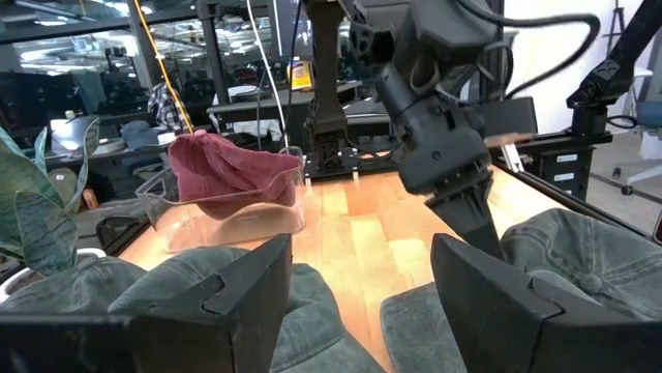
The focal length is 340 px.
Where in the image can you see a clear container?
[295,207]

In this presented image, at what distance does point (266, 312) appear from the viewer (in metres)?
0.077

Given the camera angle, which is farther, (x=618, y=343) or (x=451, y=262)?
(x=451, y=262)

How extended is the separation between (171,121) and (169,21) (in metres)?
1.013

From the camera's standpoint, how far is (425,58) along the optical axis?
0.893 feet

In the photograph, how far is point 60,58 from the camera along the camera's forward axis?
3.448m

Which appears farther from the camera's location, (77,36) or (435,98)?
(77,36)

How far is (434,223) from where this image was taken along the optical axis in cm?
52.8

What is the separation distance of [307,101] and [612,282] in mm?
1081

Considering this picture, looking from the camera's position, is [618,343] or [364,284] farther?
[364,284]

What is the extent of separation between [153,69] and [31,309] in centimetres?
382.4

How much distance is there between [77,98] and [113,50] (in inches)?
26.72

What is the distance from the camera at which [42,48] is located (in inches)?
134.09

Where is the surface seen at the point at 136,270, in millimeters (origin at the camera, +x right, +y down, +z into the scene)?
(-209, 85, 349)

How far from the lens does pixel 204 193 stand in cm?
51.2

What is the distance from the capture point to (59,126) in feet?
8.652

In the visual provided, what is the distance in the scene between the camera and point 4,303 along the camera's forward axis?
30.4 centimetres

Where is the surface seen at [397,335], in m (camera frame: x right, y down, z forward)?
(0.062, 0.141, 0.323)
